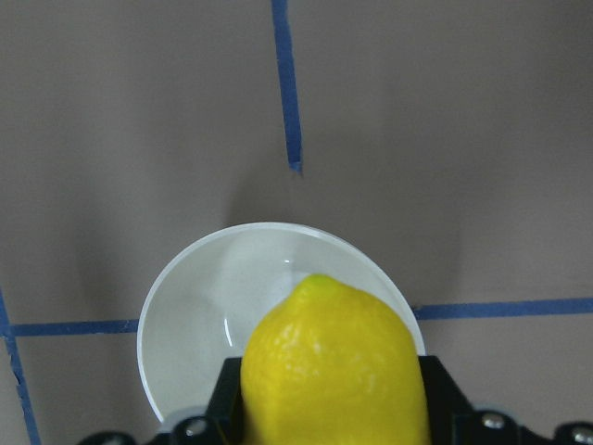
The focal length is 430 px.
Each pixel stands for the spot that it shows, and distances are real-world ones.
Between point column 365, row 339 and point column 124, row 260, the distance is 223 mm.
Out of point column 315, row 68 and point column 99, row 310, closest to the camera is point column 315, row 68.
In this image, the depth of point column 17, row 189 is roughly 306 mm.
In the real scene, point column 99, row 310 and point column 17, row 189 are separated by 104 mm, point to point.
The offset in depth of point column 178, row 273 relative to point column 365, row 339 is 98 mm.
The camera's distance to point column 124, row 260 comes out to 303 mm.
